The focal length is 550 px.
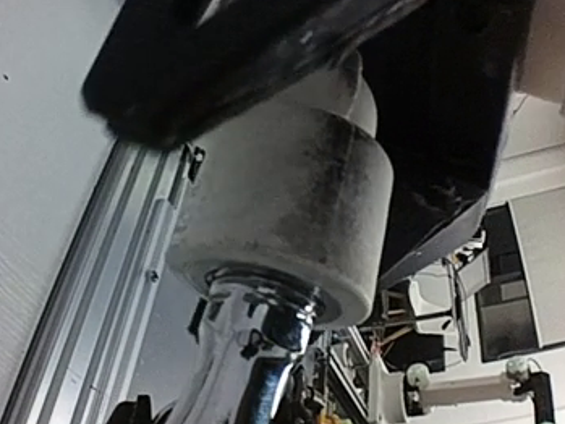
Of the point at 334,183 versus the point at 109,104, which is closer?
the point at 109,104

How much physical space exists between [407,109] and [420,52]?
17 mm

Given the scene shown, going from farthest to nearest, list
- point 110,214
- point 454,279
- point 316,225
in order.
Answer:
point 454,279, point 110,214, point 316,225

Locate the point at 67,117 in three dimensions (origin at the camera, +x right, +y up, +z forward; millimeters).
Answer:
(-176, 76, 422)

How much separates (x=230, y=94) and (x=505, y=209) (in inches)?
258.54

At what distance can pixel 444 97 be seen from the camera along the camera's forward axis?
13.0 cm

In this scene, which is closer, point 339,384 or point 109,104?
point 109,104

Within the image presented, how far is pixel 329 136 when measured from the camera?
0.297 ft

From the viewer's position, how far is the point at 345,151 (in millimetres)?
91

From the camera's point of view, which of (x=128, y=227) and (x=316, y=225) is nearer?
(x=316, y=225)

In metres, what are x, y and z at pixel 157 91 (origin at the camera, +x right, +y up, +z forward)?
(-0.014, 0.014, 0.060)

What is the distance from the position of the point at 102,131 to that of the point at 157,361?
0.693 feet

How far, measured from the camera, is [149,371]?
1.502ft

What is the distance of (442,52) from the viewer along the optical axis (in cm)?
12.1

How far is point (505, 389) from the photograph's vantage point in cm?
99.5

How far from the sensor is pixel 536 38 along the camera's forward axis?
0.126 m

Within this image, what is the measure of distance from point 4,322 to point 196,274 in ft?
0.973

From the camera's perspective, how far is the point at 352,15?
0.067 m

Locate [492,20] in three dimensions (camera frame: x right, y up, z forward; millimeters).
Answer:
(46, 40, 108)

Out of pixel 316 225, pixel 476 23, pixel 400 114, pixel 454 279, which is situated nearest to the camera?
pixel 316 225

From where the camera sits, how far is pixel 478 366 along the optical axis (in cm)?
509.7

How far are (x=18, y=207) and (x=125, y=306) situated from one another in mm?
129

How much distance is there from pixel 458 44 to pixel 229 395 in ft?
0.292
